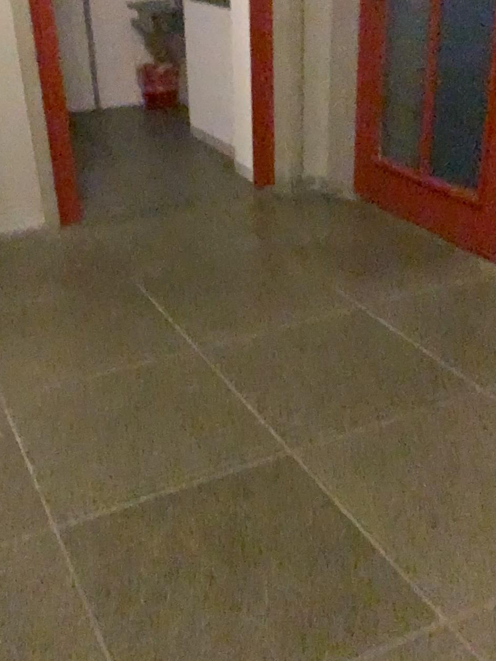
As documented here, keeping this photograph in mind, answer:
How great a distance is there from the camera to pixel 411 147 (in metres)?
3.82

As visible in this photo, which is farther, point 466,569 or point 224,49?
point 224,49

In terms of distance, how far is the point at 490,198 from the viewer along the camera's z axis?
10.9ft

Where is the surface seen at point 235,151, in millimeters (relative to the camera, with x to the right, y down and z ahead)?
(-67, -970, 4523)

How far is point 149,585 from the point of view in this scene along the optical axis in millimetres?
1886

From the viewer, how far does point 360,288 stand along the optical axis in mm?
3242

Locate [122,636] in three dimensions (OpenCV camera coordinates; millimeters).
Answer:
(-267, 649, 1758)

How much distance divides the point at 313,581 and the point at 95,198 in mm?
2903

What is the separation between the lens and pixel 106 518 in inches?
82.5

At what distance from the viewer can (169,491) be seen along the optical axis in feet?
7.18

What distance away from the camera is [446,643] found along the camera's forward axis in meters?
1.72

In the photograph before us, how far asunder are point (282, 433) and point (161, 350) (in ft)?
2.09

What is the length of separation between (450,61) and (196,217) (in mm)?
1340

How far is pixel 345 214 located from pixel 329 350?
1.39 metres

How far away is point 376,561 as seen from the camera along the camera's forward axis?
1.93m

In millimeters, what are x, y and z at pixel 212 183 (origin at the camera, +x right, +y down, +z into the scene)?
(-193, -796, 4495)

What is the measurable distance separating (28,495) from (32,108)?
82.9 inches

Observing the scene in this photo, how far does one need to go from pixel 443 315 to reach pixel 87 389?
1.29 metres

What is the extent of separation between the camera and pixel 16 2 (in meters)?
3.47
